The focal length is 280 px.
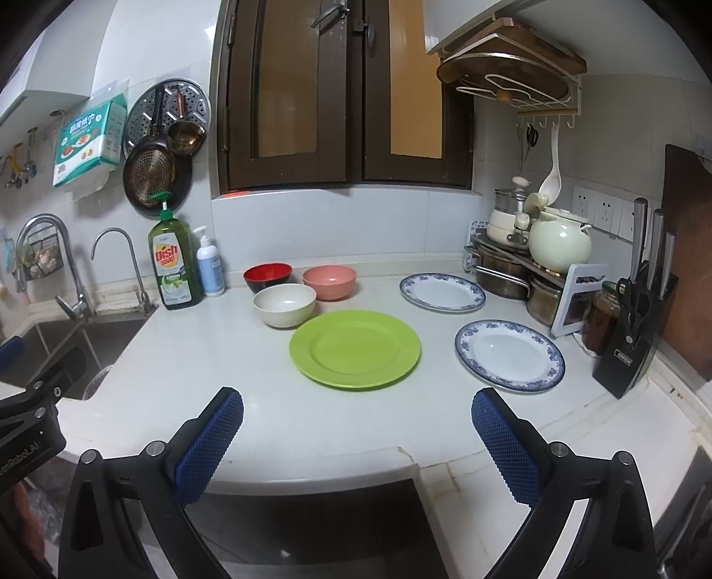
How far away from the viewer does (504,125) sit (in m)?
0.623

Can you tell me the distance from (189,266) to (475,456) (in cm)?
67.6

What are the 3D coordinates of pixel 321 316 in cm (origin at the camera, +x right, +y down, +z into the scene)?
(-6.5, 5.0, 52.6)

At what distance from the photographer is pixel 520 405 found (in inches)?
12.85

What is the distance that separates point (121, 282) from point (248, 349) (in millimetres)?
580

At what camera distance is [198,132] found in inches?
20.14

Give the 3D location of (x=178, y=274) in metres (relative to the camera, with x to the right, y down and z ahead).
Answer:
(-0.418, -0.042, 0.562)

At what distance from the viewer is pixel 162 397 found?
0.330m

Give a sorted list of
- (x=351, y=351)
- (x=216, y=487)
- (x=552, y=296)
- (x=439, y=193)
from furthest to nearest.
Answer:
(x=439, y=193) → (x=552, y=296) → (x=351, y=351) → (x=216, y=487)

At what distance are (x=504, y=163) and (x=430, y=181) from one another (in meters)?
0.236

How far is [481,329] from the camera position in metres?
0.503

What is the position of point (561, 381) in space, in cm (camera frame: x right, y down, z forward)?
(34.6, 14.9, 35.7)

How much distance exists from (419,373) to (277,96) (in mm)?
740

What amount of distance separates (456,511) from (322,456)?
0.160 metres

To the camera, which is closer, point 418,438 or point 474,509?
point 474,509

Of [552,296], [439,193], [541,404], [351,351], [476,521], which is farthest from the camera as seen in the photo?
[439,193]

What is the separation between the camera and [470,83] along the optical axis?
0.472 meters

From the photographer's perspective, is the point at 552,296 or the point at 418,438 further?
the point at 552,296

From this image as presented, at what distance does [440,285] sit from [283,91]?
0.679 m

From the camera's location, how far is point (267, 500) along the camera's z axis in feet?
0.778

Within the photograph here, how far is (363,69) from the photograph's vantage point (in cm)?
59.5

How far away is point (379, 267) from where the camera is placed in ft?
2.487
